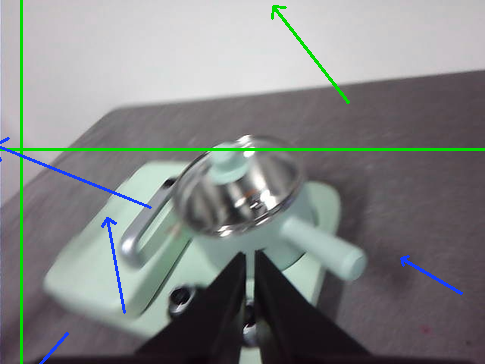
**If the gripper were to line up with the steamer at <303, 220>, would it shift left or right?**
Right.

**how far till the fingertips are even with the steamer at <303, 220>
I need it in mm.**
~224 millimeters.

